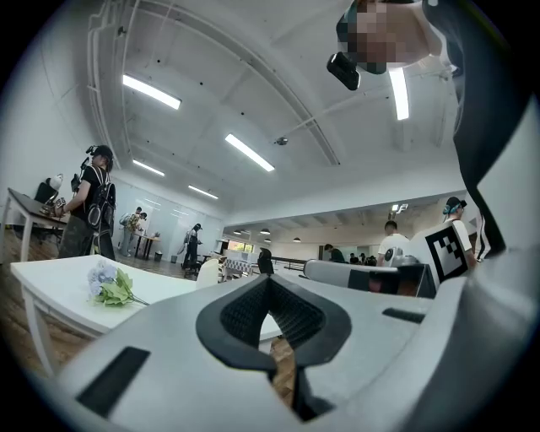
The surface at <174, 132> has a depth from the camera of 285 centimeters.
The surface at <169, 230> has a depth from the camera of 442 centimeters.
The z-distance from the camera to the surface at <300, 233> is 629 centimeters.
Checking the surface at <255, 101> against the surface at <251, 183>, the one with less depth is the surface at <255, 101>.
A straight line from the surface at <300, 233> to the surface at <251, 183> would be 344 centimeters long.
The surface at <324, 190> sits 322 centimeters from the camera.
